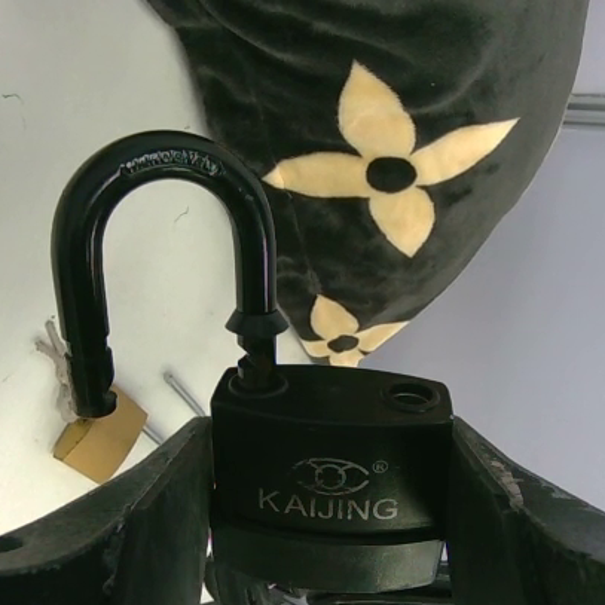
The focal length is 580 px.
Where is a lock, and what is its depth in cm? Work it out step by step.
Position in the image: (332, 461)
Edge pixels: (320, 589), (335, 368)
Apparent size = √((335 − 320)² + (589 − 368)²) = 222 px
Physical size ≈ 5.1 cm
Depth = focal length × physical size ÷ apparent size = 580 × 5.1 ÷ 222 = 13.3 cm
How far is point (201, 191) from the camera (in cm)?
41.9
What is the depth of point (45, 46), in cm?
29.6
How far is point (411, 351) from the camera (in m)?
0.783
